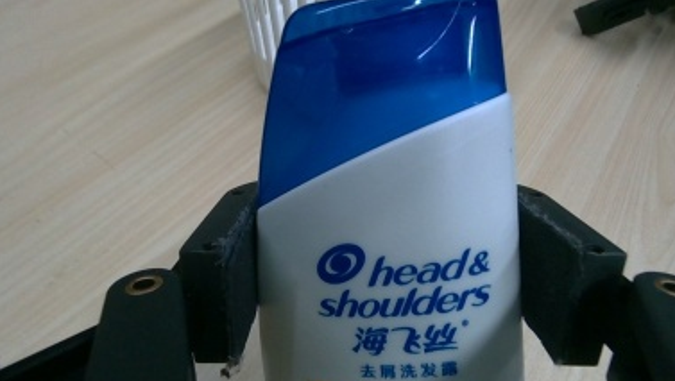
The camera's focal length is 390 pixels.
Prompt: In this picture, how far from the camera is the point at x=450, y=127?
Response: 6.9 cm

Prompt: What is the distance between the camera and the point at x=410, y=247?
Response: 7.1 cm

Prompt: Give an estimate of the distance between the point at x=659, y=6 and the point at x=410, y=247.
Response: 30.5 cm

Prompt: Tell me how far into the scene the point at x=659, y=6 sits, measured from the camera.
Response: 25.2 cm

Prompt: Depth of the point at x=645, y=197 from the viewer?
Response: 21.3 cm

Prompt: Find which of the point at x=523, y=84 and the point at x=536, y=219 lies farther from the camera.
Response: the point at x=523, y=84

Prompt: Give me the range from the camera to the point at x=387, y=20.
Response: 6.9 cm

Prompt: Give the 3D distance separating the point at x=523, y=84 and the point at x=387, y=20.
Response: 22.8 cm

